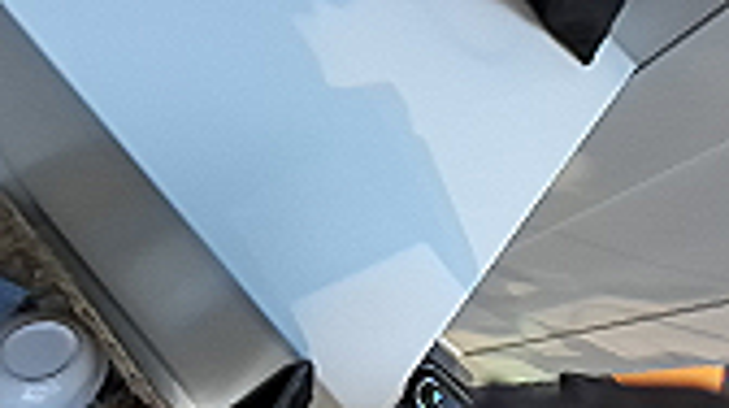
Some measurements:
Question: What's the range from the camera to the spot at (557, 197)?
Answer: About 48.5 cm.

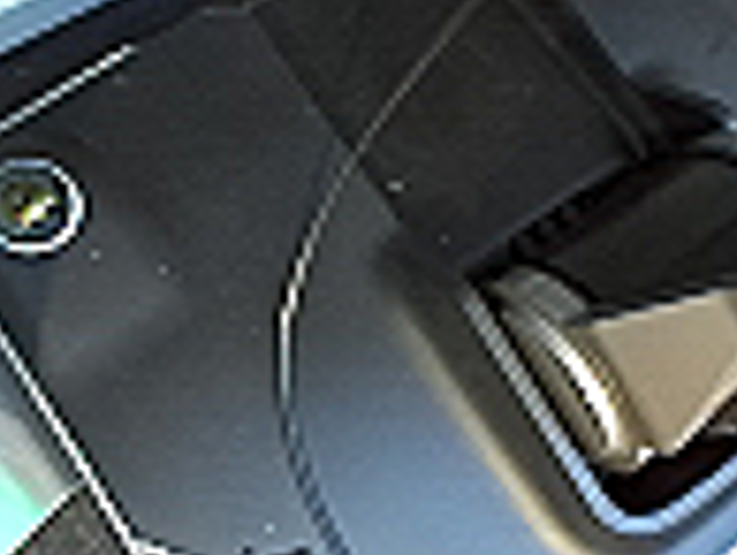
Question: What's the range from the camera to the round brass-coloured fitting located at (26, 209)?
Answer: About 37.7 cm.

